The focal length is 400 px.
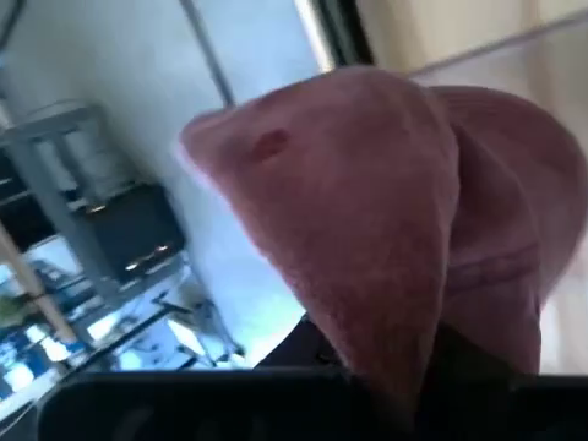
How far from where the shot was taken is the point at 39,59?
2834 mm

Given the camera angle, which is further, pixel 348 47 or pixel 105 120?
pixel 105 120

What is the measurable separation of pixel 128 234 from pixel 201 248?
45.2cm

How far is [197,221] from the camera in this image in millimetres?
2465

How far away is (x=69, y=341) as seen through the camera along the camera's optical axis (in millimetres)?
2970

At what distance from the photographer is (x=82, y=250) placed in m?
2.616

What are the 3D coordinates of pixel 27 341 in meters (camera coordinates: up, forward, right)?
(-0.862, 3.001, -1.890)

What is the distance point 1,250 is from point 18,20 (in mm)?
1522

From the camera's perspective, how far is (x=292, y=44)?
1.337 m

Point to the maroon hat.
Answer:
[404,210]

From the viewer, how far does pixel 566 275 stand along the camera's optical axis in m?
0.224

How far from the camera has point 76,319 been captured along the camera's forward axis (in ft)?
9.867

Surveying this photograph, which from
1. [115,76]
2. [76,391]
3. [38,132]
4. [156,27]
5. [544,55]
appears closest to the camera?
[76,391]

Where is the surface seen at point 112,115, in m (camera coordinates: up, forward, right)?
(0.632, 2.508, -1.090)

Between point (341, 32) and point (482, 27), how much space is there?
0.085m

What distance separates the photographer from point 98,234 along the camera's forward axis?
249.0cm

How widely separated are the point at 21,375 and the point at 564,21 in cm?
365.1

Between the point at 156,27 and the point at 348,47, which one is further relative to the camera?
the point at 156,27
